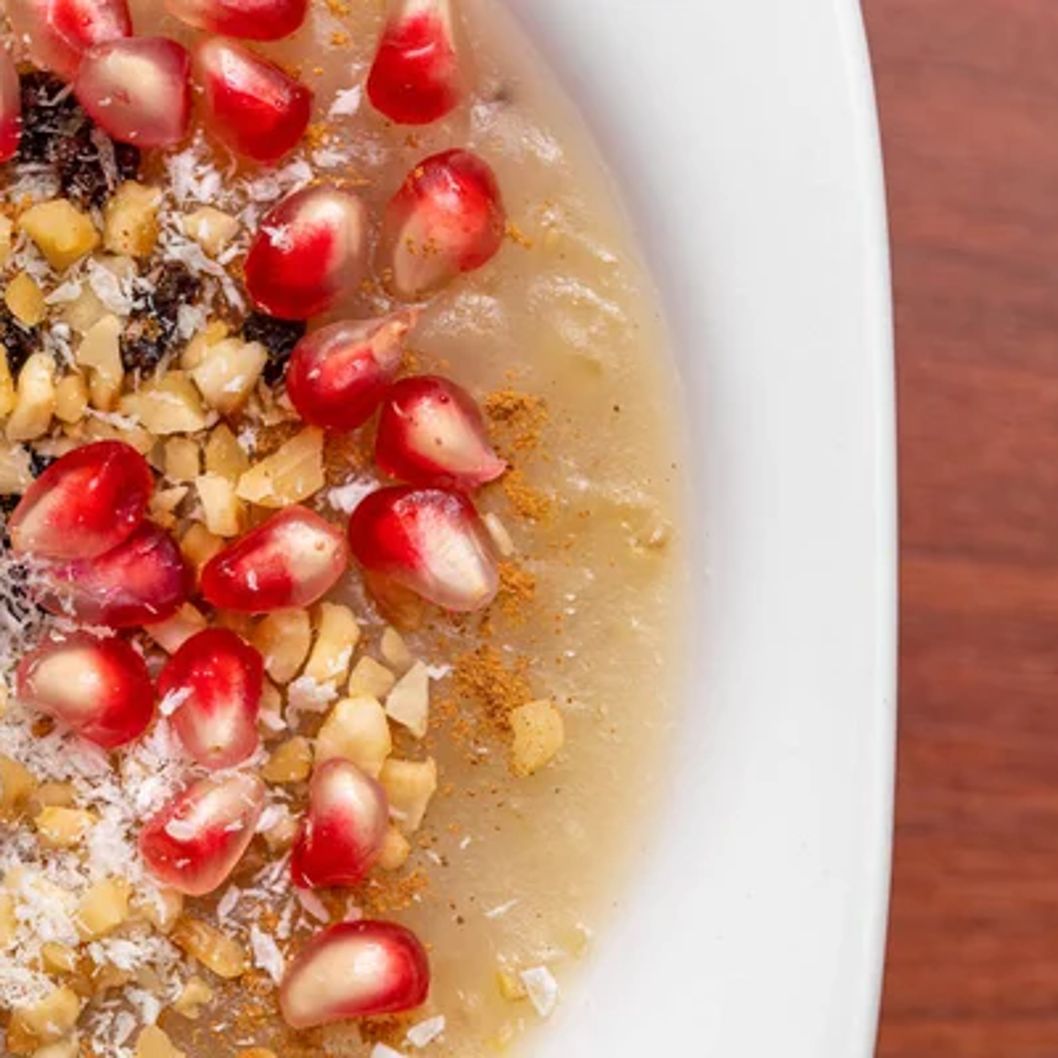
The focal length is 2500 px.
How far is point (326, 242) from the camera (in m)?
0.18
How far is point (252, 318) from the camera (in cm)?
18.0
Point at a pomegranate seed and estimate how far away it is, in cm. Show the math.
Pixel: (122, 583)
Edge pixels: (40, 601), (191, 569)
Span in the image = √((191 − 40)² + (601 − 569)²) = 154 px
Real span ≈ 1.1 cm
Distance from the camera = focal length × real span / span in the image = 2500 × 1.1 / 154 = 17.9 cm
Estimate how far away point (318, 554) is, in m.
0.18
